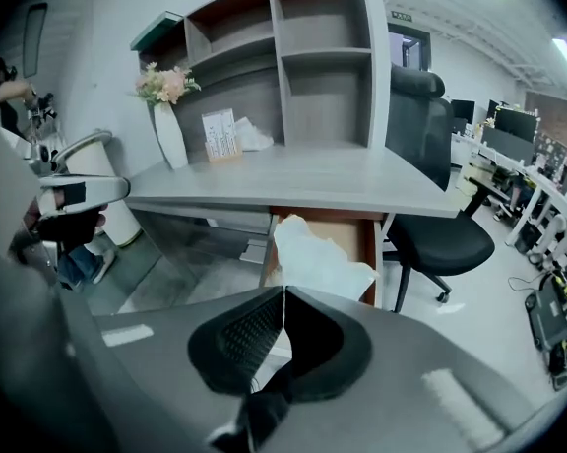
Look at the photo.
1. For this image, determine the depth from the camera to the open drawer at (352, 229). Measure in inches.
The z-distance from the camera to the open drawer at (352, 229) is 12 inches.
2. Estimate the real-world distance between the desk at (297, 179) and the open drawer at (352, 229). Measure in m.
The straight-line distance between the desk at (297, 179) and the open drawer at (352, 229) is 0.16 metres.
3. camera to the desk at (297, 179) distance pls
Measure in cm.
From the lens, the desk at (297, 179) is about 23 centimetres away.
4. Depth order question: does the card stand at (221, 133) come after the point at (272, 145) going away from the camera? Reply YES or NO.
NO.
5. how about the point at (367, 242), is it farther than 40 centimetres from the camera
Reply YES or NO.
NO.
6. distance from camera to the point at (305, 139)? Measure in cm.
The point at (305, 139) appears at a camera distance of 50 centimetres.
